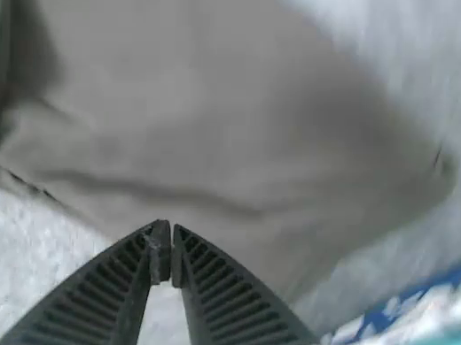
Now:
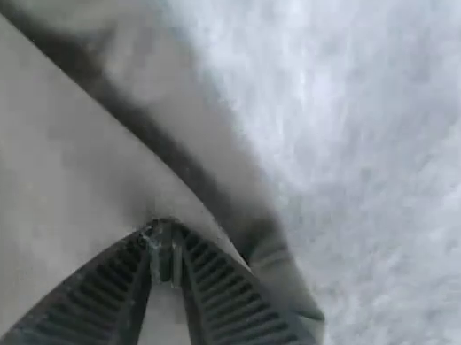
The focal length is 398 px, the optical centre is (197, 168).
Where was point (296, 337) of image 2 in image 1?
on the gripper
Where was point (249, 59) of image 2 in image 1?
out of view
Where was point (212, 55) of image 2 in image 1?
out of view
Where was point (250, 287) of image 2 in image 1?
on the gripper
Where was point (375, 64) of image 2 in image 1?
out of view
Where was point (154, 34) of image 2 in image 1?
out of view
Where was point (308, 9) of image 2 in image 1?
out of view
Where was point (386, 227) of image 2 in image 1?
out of view
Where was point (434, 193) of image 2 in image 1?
out of view
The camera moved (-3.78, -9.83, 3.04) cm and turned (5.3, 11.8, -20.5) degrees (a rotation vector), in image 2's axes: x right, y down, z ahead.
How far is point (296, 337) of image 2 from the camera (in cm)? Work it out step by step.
Same point in image 1: it moves with the camera, so can't triangulate
Depth ≈ 8.3 cm
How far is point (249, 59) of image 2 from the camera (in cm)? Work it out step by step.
Same point in image 1: out of view, so can't triangulate
Depth ≈ 13.5 cm
